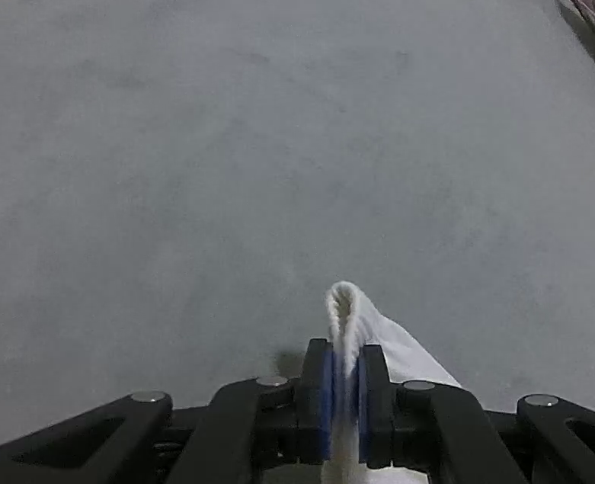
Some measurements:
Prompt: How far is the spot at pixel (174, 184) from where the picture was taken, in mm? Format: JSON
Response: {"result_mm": 203}

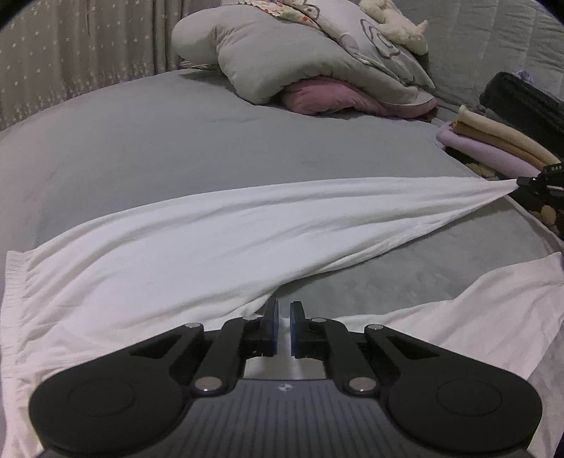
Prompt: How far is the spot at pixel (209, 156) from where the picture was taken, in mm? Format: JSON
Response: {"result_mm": 343}

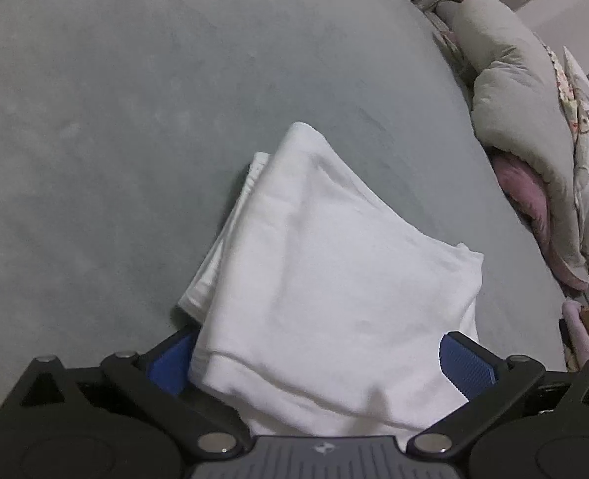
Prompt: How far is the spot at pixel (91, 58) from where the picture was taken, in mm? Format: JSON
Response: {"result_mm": 151}

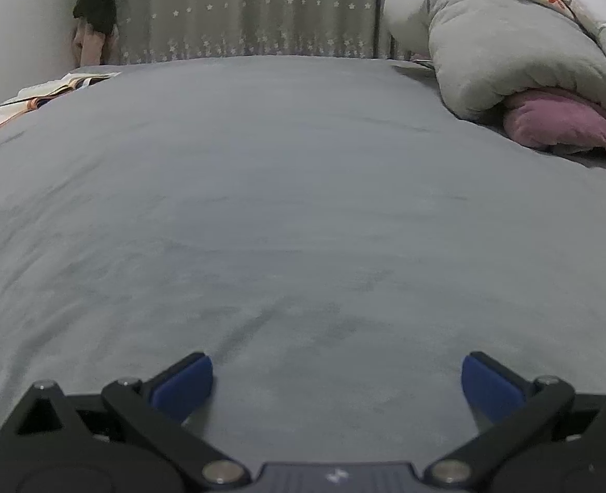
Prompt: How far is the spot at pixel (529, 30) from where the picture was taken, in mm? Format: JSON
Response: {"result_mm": 423}

